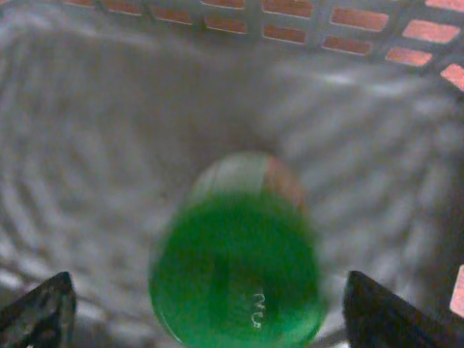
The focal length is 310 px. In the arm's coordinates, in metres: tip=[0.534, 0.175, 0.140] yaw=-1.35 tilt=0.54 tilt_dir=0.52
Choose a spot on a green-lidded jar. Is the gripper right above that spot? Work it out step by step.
Green-lidded jar: at (235, 272)
Where the gripper would land: (214, 282)
Error right in the image: about 0.006 m
Error up in the image: about 0.005 m
Image right, in the arm's axes = (cos(yaw), sin(yaw)) = (cos(-1.35), sin(-1.35)) = (0.219, -0.976)
Image up, in the arm's axes = (-sin(yaw), cos(yaw)) = (0.976, 0.219)
Move = error right * image right + error up * image up = 0.006 * (0.219, -0.976) + 0.005 * (0.976, 0.219) = (0.006, -0.005) m
Target = tip + move = (0.534, 0.175) + (0.006, -0.005) = (0.540, 0.170) m
Distance to move = sqrt(0.006^2 + (-0.005)^2) = 0.008 m
Lined up (within 0.02 m)? 0.008 < 0.02, so yes
